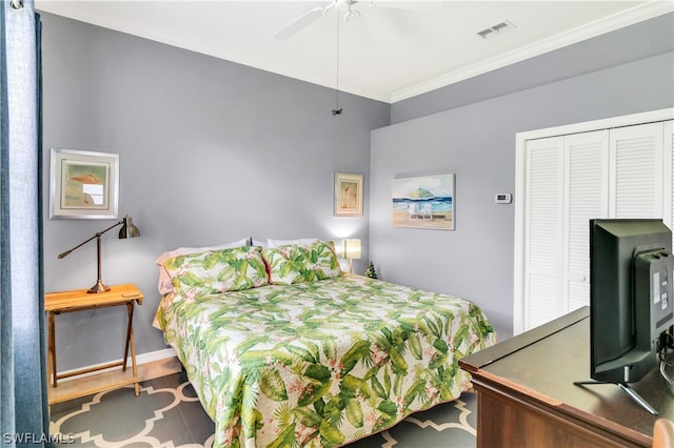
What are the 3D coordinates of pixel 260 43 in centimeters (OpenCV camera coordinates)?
(-72, -169, 335)

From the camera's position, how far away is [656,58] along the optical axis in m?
2.47

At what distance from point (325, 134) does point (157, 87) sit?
1.84 meters

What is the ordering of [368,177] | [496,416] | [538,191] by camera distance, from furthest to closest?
[368,177], [538,191], [496,416]

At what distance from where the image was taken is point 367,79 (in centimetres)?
422

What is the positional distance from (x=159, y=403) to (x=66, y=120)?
223 cm

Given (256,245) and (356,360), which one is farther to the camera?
(256,245)

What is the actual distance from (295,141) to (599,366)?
11.7 ft

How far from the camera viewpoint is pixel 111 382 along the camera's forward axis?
2.73 m

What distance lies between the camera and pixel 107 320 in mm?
2963

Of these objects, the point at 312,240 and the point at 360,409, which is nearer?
the point at 360,409

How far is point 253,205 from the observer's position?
3721mm

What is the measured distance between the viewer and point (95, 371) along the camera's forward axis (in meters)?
2.88

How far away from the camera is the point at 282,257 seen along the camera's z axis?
10.9 feet

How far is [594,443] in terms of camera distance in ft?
2.66

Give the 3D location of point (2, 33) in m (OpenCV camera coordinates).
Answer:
(-1.33, -0.76, 1.42)

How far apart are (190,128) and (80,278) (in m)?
1.55

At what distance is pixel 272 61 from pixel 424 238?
2.53 meters

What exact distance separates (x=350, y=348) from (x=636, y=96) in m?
2.69

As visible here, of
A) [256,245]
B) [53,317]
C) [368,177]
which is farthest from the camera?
[368,177]

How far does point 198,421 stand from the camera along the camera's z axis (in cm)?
226

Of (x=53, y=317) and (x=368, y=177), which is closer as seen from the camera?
(x=53, y=317)

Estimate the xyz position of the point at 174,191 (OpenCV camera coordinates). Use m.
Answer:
(-1.48, -0.29, 3.24)
